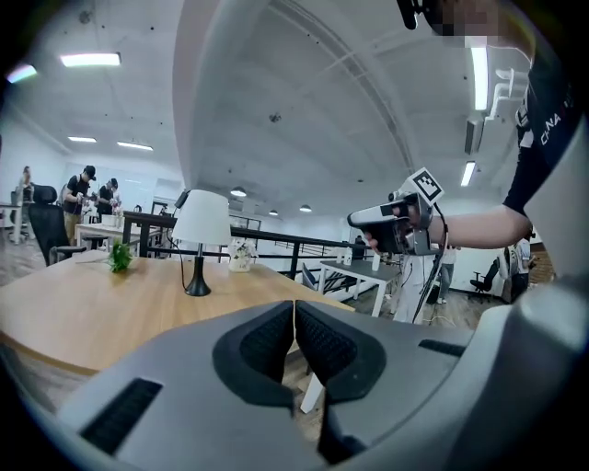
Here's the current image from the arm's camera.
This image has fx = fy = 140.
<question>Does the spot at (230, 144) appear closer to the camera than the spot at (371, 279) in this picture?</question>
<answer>no</answer>
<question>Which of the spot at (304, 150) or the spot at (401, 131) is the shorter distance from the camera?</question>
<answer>the spot at (401, 131)</answer>
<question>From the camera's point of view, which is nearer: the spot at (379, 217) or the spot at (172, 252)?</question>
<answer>the spot at (379, 217)</answer>
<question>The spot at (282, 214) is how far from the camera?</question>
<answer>around 7.11 metres</answer>
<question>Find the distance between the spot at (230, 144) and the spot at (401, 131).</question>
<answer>around 4.67 metres</answer>
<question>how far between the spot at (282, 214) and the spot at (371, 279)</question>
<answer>around 6.19 metres</answer>
